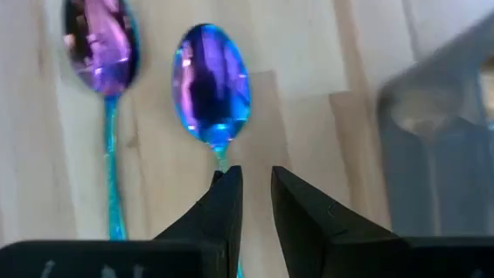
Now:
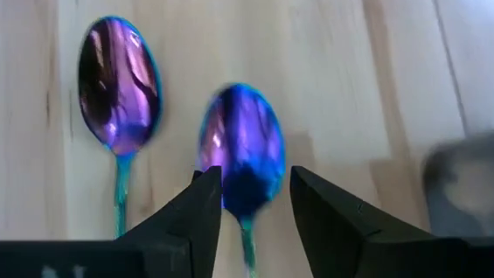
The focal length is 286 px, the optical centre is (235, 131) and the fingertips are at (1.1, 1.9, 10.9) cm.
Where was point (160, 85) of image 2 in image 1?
[136, 28]
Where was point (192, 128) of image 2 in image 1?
[169, 68]
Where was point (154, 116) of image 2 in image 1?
[134, 59]
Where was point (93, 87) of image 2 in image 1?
[77, 36]
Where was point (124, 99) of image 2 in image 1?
[106, 44]
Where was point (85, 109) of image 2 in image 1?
[72, 57]
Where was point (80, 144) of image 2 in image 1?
[71, 89]
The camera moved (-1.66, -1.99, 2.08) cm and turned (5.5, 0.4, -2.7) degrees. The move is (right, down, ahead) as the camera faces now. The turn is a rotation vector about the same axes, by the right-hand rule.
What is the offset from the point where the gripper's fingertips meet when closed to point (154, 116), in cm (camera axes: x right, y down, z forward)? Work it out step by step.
Match in image 1: (134, 59)
Lens distortion: small
With the camera's turn undone = (134, 59) rotated by (-5.5, -0.4, 2.7) degrees = (137, 83)
Disparity in y = 83 − 116 = -33 px
Pixels from centre = 83 − 131 = -48 px
Depth = (focal length × move down − pixels from centre × move ahead) ÷ disparity = (286 × (-1.99) − (-48) × 2.08) ÷ (-33) = (-569.14 − (-99.84)) ÷ (-33) = -469.3 ÷ (-33) = 14.2 cm
Right of the camera = (x − centre x) × depth ÷ focal length = (154 − 235) × 14.2 ÷ 286 = -4.0 cm
Down from the camera = (y − centre y) × depth ÷ focal length = (116 − 131) × 14.2 ÷ 286 = -0.7 cm
From the fingertips = (right, down, depth) − fingertips = (-4.0, -0.7, 14.2) − (1.1, 1.9, 10.9) = (-5.1, -2.6, 3.3) cm
Between the fingers? no
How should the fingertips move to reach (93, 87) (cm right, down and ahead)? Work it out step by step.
Match in image 1: (77, 36)
Lens distortion: small
With the camera's turn undone = (77, 36) rotated by (-5.5, -0.4, 2.7) degrees = (83, 58)
Disparity in y = 58 − 87 = -29 px
Pixels from centre = 58 − 131 = -73 px
Depth = (focal length × move down − pixels from centre × move ahead) ÷ disparity = (286 × (-1.99) − (-73) × 2.08) ÷ (-29) = (-569.14 − (-151.84)) ÷ (-29) = -417.3 ÷ (-29) = 14.4 cm
Right of the camera = (x − centre x) × depth ÷ focal length = (93 − 235) × 14.4 ÷ 286 = -7.1 cm
Down from the camera = (y − centre y) × depth ÷ focal length = (87 − 131) × 14.4 ÷ 286 = -2.2 cm
From the fingertips = (right, down, depth) − fingertips = (-7.1, -2.2, 14.4) − (1.1, 1.9, 10.9) = (-8.2, -4.1, 3.5) cm
Between the fingers? no
